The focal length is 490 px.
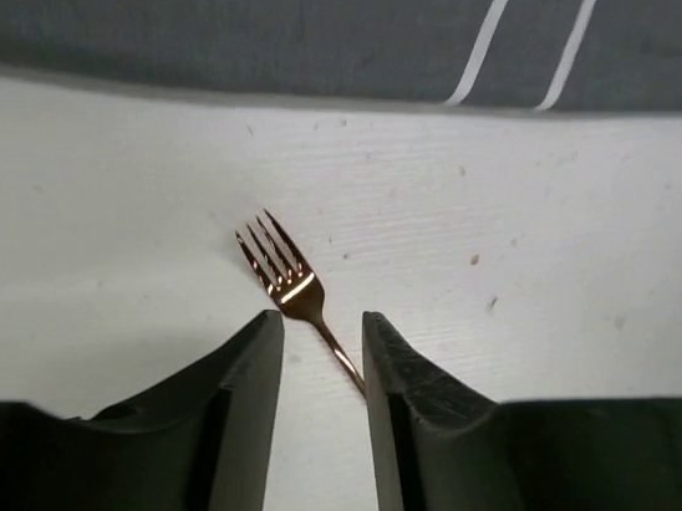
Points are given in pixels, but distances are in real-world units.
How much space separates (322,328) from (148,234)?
3.57 inches

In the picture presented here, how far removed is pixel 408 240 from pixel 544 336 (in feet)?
0.33

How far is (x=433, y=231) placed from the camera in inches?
9.63

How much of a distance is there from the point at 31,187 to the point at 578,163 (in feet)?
0.85

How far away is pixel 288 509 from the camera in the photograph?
246 mm

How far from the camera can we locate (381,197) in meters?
0.23

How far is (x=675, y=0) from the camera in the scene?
256mm

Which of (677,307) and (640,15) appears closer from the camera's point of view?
(640,15)

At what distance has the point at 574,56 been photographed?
241 mm

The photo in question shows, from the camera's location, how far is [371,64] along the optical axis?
8.50 inches

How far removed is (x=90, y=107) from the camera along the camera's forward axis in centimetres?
19.6

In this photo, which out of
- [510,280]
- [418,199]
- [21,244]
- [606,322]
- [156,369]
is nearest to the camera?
[21,244]

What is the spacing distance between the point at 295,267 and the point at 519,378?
0.14 metres

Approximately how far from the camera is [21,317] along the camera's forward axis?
0.20m

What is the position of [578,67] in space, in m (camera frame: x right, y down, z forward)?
(0.118, -0.093, 0.243)

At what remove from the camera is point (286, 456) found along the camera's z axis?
0.793ft

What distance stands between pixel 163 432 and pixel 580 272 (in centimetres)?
26.6

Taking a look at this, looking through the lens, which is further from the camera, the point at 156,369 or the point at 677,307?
the point at 677,307

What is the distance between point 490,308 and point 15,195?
22.7 cm

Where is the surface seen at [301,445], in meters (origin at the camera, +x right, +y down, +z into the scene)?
(-0.020, 0.096, 0.243)

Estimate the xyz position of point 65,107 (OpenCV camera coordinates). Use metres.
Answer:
(-0.110, -0.059, 0.193)

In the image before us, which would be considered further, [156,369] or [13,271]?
[156,369]

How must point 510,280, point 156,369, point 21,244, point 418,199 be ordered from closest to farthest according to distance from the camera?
point 21,244 < point 156,369 < point 418,199 < point 510,280
